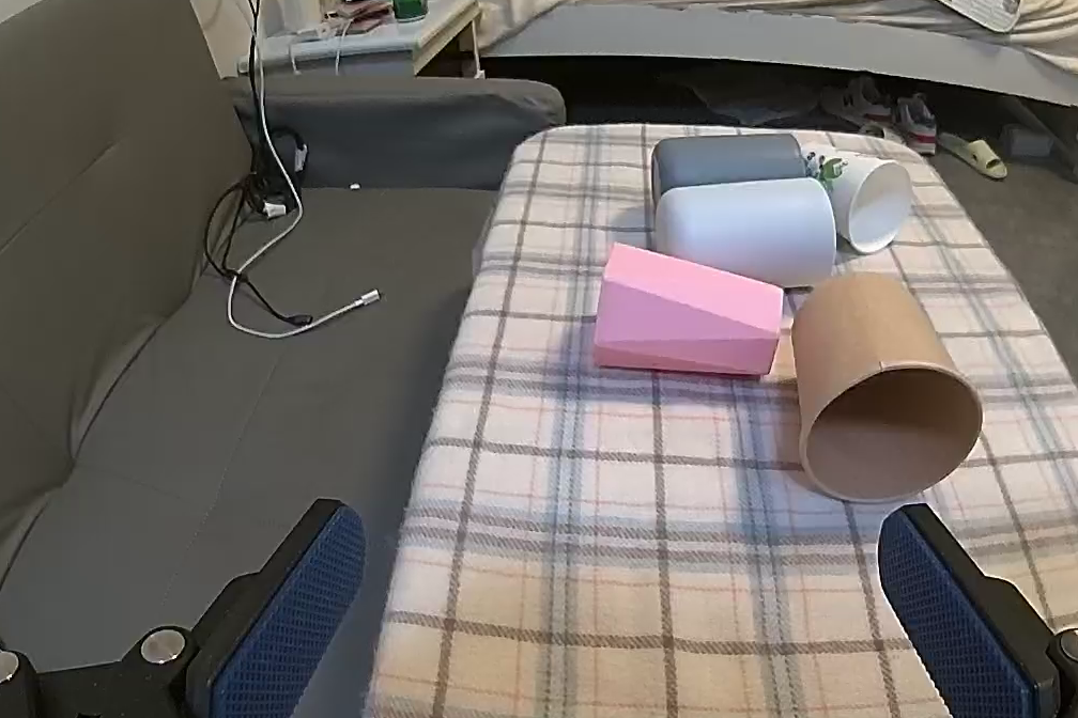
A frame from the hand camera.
1. To sit in the horizontal centre of the image, should the grey cup at (725,160) move right or left?
left
2. In this photo, which way must the pink faceted cup at (688,315) travel vertically to reach the grey cup at (725,160): up or down?
up
3. Would the white cup at (741,230) need to be nudged right or left to be horizontally centred in the image?
left
4. Is a finger opening of 3 centimeters wide enough for the pink faceted cup at (688,315)? Return a boolean.
false
5. Could you work out how the pink faceted cup at (688,315) must move to reach the white cup at (741,230), in terms of the camera's left/right, up/down and forward/back? Round it.
4 centimeters right, 5 centimeters up, 4 centimeters forward
